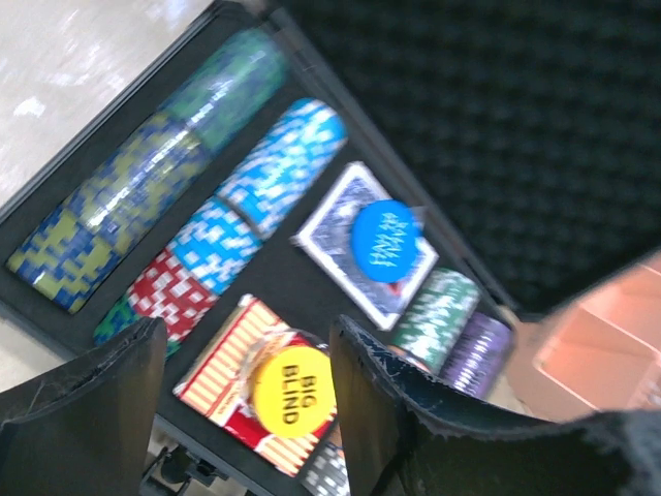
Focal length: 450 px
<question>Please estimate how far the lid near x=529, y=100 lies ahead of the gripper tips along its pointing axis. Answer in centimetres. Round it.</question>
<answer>roughly 19 cm</answer>
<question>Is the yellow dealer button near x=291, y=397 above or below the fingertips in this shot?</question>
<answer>below</answer>
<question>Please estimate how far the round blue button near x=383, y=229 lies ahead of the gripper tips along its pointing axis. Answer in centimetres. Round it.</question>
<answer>roughly 11 cm</answer>
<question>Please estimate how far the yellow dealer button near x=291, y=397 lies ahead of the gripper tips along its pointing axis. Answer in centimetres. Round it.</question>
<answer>roughly 2 cm</answer>
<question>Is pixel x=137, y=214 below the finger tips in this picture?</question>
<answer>no</answer>
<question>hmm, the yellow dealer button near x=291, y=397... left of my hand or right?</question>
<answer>right</answer>
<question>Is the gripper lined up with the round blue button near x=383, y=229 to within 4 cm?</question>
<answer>no</answer>
